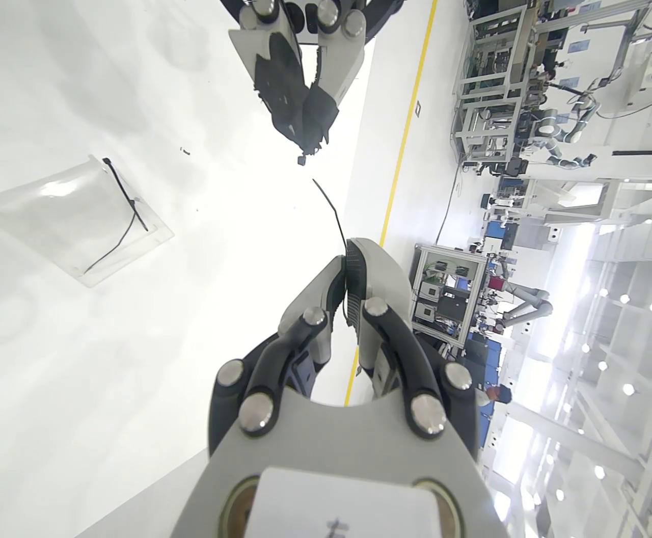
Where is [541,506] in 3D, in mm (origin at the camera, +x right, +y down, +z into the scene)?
(3931, 5114, 4506)

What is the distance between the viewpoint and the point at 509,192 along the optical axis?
566.6 cm

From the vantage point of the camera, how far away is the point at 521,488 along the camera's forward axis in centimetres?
468.8

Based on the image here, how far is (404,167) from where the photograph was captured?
242.8 cm

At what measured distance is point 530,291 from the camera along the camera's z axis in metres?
3.079

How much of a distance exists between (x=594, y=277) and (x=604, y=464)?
10.753 feet

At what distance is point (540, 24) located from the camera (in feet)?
9.707

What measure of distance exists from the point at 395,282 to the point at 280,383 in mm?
59

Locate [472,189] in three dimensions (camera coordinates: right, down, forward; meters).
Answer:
(2.752, -1.354, 4.906)

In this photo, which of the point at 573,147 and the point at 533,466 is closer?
the point at 573,147

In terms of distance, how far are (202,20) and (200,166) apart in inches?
7.01

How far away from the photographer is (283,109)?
93mm

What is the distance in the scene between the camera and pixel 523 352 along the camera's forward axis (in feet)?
16.178

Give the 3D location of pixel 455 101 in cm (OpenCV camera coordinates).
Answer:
(155.4, -213.6, 321.6)

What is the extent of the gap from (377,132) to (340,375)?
2282mm

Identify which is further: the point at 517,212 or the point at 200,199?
the point at 517,212

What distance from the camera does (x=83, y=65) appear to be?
221 mm

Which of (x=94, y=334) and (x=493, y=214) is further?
(x=493, y=214)

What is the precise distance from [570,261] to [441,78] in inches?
193.92

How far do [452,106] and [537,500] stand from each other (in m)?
7.591

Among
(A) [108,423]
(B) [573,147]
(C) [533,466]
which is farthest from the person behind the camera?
(C) [533,466]

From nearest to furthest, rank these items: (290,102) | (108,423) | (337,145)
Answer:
(290,102) < (108,423) < (337,145)

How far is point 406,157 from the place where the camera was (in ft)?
7.923
